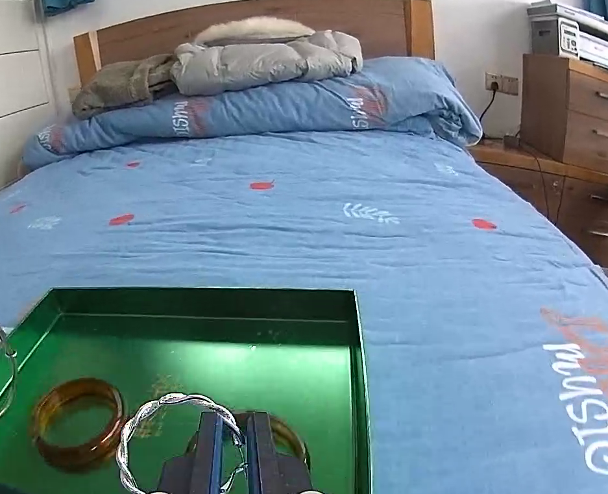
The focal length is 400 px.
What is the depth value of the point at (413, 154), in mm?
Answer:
988 mm
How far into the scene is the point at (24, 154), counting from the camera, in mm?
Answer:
1197 mm
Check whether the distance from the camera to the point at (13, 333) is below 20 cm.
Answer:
no
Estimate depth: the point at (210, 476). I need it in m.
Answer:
0.077 m
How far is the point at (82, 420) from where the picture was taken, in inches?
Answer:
9.2 in
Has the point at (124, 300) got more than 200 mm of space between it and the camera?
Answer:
yes
